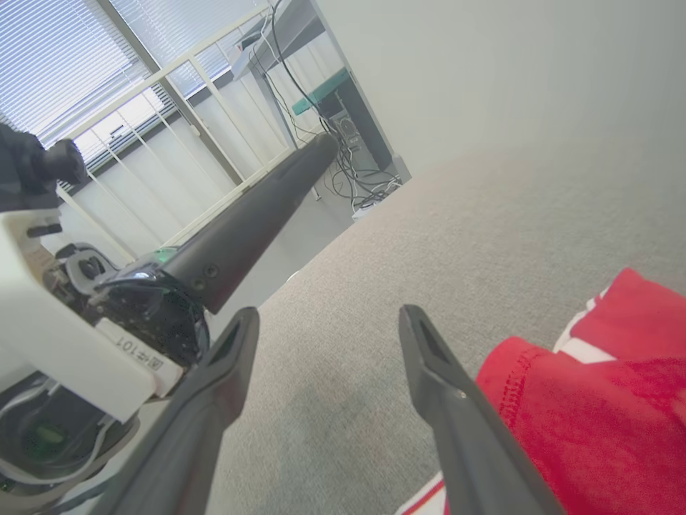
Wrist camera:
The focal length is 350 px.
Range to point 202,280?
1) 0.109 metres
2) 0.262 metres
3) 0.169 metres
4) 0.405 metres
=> 1
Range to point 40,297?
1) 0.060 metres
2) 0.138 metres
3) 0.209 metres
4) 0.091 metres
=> 4
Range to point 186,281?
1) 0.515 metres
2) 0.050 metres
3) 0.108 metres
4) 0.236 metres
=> 3
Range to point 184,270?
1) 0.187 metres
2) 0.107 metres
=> 2
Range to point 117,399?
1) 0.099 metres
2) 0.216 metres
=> 1
